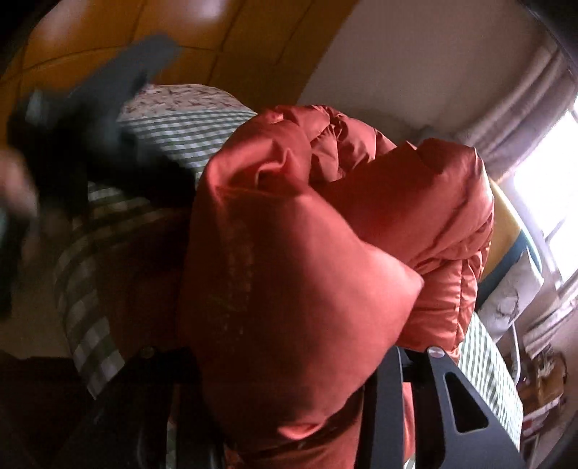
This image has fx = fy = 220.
Check which of pixel column 356, row 55 and pixel column 106, row 245 is farther from the camera.
Pixel column 356, row 55
Check which of pixel column 316, row 342 and pixel column 348, row 105 is farther from the camera.
Pixel column 348, row 105
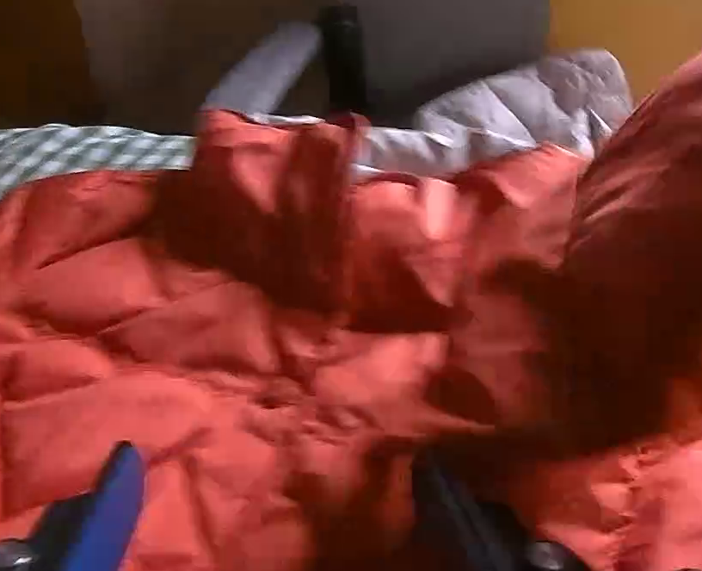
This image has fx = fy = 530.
Check which of pixel column 298, row 343 and pixel column 563, row 3 is farther from the camera.
Pixel column 563, row 3
Check which of pixel column 9, row 174 and pixel column 199, row 385 is farther from the camera.
Pixel column 9, row 174
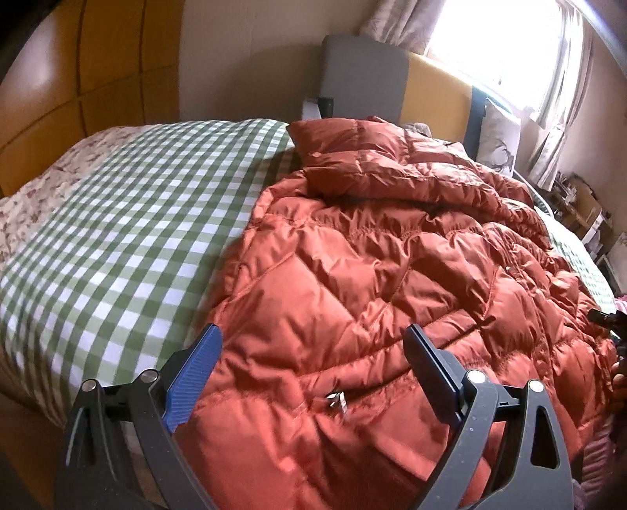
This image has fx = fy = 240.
Check which of pixel column 376, row 323 and pixel column 423, row 262 is farther from the camera.
Pixel column 423, row 262
Check which of pixel column 247, row 388 and pixel column 326, row 85 is farther from the camera.
Pixel column 326, row 85
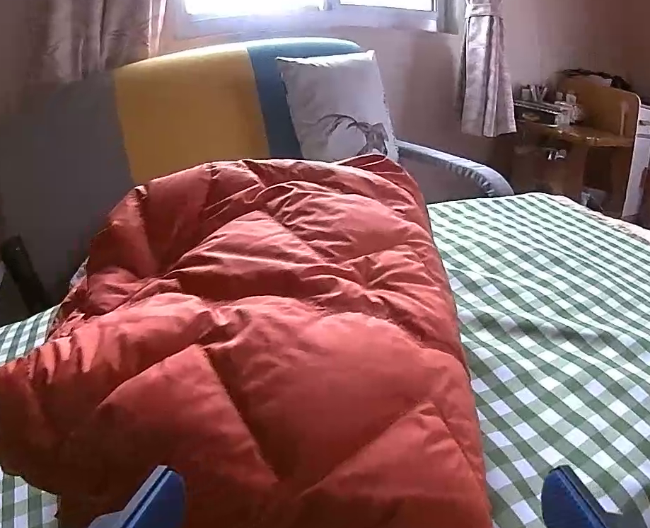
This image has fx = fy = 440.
Check which of pixel column 561, row 473 and pixel column 55, row 73 is farther from the camera.
Pixel column 55, row 73
Check which of pixel column 37, row 232 and pixel column 337, row 135 is farther from the camera.
Pixel column 337, row 135
